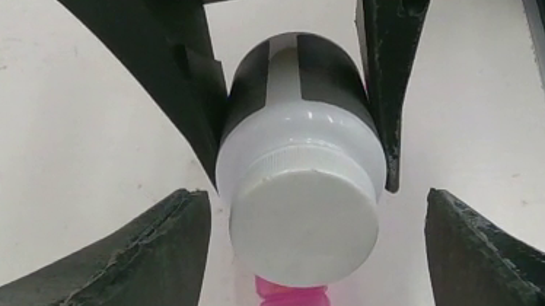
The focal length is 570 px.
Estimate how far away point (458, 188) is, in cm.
34.5
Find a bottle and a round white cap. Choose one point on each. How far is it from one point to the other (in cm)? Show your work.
Bottle: at (302, 169), depth ≈ 14.0 cm
Round white cap: at (305, 203), depth ≈ 14.5 cm
Difference across the image ≈ 0.9 cm
Depth difference = 14.5 − 14.0 = 0.5 cm
Total distance = √(difference across the image² + depth difference²) = √(0.9² + 0.5²) = 1.0 cm
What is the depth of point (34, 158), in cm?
41.8
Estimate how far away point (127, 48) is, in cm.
15.5
